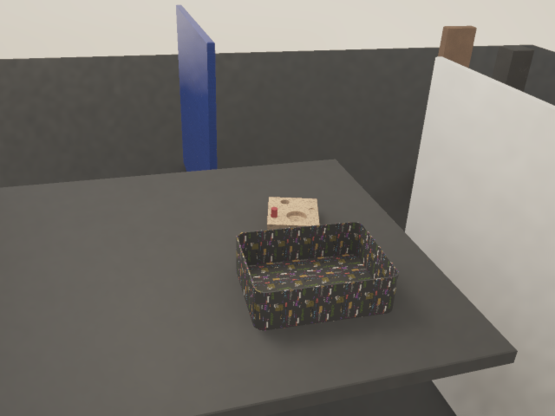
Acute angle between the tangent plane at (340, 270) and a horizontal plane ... 0°
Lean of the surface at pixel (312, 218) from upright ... 90°
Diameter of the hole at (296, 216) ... 4cm
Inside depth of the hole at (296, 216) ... 1cm
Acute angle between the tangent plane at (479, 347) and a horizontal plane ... 0°
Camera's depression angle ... 29°
